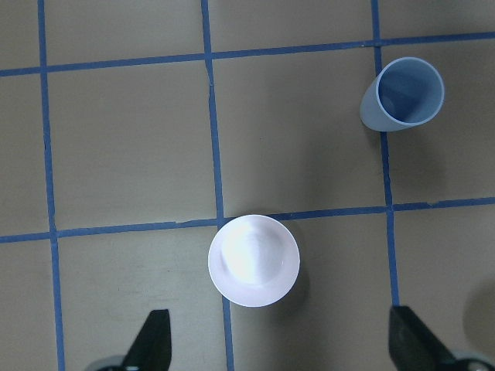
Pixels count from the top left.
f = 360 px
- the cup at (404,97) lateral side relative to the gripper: Right.
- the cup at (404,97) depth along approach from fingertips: 333 millimetres.
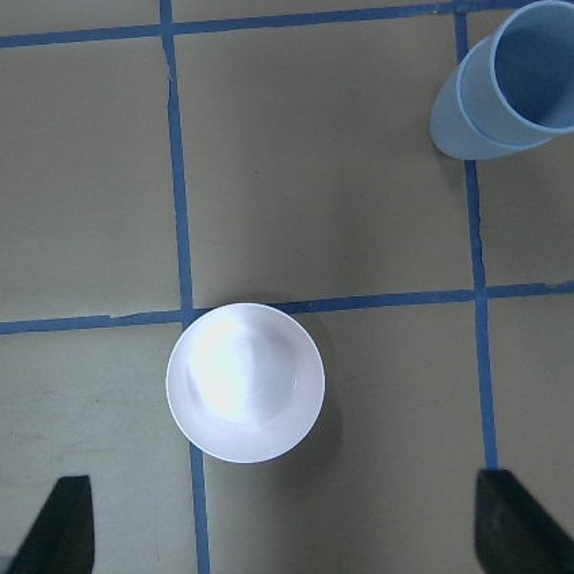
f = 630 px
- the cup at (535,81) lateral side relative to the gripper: Right.
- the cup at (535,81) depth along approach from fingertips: 302 millimetres.
